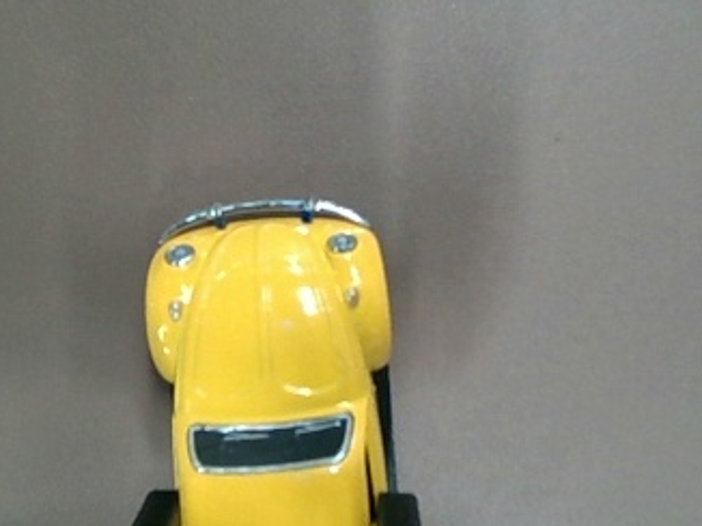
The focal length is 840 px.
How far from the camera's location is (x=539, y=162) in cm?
17.2

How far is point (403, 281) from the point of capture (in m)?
0.176

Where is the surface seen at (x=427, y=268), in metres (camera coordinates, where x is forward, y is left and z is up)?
(0.176, -0.016, -0.001)

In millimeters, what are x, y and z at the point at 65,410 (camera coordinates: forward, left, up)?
(179, 61, -32)

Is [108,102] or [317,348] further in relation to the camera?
[108,102]

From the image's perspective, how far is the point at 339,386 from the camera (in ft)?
0.480

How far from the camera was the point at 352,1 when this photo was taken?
16.6 centimetres

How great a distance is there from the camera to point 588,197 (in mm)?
174

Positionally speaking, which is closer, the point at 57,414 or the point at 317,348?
the point at 317,348

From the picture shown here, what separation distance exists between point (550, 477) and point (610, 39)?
94mm

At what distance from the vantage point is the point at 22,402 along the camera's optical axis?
17.8 centimetres

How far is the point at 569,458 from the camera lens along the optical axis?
0.183 meters

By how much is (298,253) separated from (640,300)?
77 millimetres

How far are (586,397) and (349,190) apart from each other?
0.068m

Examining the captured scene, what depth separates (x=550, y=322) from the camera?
0.178 m

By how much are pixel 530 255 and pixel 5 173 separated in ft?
0.362

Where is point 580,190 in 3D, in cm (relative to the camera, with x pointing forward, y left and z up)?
(17.4, -4.8, 1.5)

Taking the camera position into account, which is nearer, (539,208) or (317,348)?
(317,348)

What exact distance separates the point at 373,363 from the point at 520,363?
1.52 inches

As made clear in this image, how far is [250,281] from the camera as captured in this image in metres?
0.146
